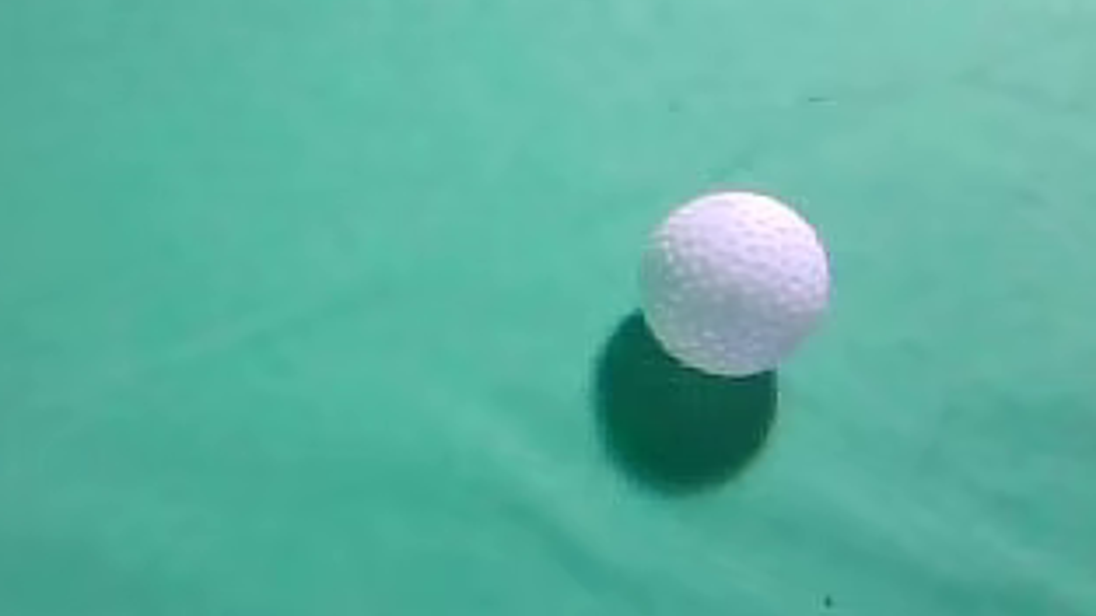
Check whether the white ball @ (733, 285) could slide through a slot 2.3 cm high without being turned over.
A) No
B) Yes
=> A) No
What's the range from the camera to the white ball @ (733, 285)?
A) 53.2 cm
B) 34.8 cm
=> B) 34.8 cm
